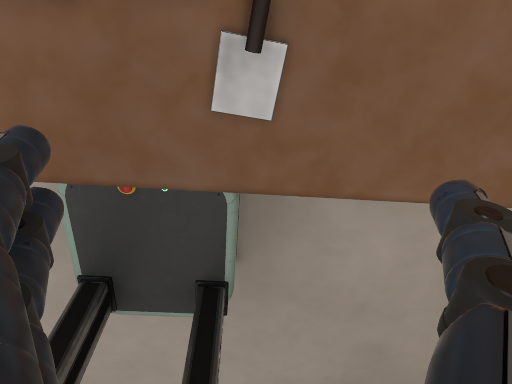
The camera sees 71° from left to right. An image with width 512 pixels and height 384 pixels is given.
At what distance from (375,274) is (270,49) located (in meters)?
1.330

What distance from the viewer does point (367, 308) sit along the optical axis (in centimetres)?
152.3

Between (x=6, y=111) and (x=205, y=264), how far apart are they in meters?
0.824

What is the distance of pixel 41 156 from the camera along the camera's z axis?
0.112m

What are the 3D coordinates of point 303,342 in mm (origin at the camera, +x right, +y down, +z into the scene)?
(215, 680, 1622)

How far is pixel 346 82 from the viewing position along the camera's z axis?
0.277m

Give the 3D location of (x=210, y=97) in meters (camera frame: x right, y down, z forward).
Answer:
(-0.036, -0.074, 0.281)

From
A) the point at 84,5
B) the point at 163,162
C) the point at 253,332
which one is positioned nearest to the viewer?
the point at 84,5

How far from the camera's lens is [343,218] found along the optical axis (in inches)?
51.10

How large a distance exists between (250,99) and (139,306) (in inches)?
40.56

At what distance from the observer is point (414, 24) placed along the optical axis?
0.258 metres

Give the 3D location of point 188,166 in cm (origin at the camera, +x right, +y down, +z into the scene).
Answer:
(-5.8, -2.2, 31.0)

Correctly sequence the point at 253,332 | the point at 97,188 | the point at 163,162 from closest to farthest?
1. the point at 163,162
2. the point at 97,188
3. the point at 253,332

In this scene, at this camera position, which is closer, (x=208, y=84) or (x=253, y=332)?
(x=208, y=84)

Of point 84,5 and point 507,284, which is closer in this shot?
point 507,284

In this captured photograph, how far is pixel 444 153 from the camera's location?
0.307 m

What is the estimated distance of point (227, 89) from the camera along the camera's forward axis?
0.274m

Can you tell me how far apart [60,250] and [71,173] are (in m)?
1.211

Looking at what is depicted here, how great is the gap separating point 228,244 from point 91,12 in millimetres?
822

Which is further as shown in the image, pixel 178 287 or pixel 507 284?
pixel 178 287

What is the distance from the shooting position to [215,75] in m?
0.269

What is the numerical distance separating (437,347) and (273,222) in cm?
123.3

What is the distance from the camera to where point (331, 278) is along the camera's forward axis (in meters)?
1.437
